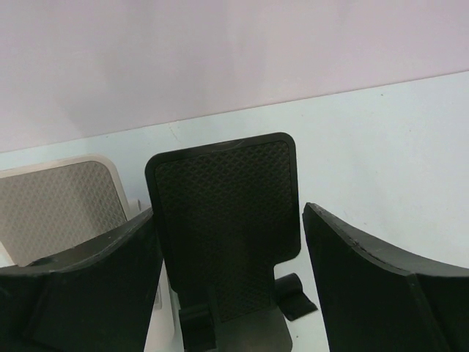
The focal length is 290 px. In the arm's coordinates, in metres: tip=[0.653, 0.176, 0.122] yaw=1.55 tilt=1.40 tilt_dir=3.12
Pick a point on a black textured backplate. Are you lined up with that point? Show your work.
Black textured backplate: at (225, 197)
Spot straight below the gripper: (235, 210)
Offset right in the image ≈ -0.005 m
Offset up in the image ≈ -0.001 m
Image right, in the arm's axes = (cos(yaw), sin(yaw)) = (cos(1.55), sin(1.55)) = (0.021, 1.000)
Image up, in the arm's axes = (-sin(yaw), cos(yaw)) = (-1.000, 0.021)
Move = offset right · image right + offset up · image up = -0.005 · (0.021, 1.000) + (-0.001) · (-1.000, 0.021) = (0.001, -0.005) m
Goal = tip + move = (0.653, 0.176) + (0.001, -0.005) = (0.654, 0.171) m
Distance to move = √(0.001² + (-0.005)²) = 0.005 m
Lined up (within 0.02 m)? 0.005 < 0.02, so yes
